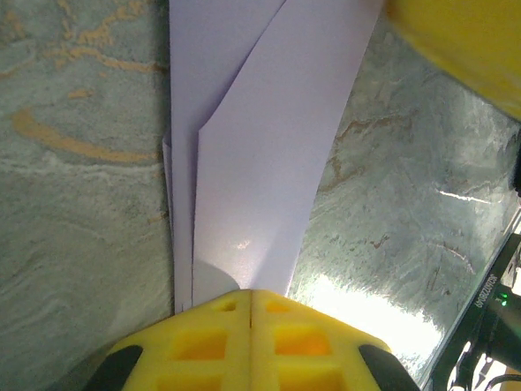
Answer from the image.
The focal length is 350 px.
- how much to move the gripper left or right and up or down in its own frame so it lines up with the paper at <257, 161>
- 0.2 cm right, 4.0 cm up
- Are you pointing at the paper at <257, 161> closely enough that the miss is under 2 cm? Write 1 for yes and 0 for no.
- 0
